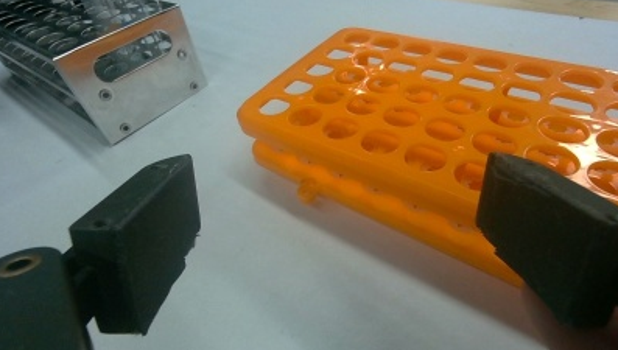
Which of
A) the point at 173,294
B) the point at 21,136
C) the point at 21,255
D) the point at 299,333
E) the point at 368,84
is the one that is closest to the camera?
the point at 21,255

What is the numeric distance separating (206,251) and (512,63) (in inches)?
8.04

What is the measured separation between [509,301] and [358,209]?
79 millimetres

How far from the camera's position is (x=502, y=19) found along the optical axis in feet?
1.082

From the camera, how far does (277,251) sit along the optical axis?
183 mm

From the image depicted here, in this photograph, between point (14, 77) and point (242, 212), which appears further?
point (14, 77)

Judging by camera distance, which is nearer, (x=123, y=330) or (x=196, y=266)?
(x=123, y=330)

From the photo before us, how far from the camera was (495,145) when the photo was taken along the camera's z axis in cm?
14.9

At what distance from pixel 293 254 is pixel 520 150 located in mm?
118

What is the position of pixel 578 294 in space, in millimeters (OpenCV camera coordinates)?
(52, 23, 65)

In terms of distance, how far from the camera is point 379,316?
0.497 ft

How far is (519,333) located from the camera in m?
0.138

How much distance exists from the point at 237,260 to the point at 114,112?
167 millimetres

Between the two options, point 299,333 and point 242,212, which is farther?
point 242,212

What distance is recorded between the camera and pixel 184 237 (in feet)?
0.283

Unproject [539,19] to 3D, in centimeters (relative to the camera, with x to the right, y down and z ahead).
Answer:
(22.2, -15.0, 32.0)

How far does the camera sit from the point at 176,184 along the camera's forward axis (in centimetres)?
8.3

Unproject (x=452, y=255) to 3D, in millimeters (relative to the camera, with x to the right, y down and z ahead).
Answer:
(66, 37, 154)

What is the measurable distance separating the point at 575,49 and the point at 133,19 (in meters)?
0.355

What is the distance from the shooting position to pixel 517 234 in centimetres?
8.0

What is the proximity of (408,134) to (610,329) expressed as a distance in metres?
0.107

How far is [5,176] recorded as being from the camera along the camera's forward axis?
0.863ft

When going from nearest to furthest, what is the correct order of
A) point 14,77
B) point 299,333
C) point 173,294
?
point 299,333
point 173,294
point 14,77
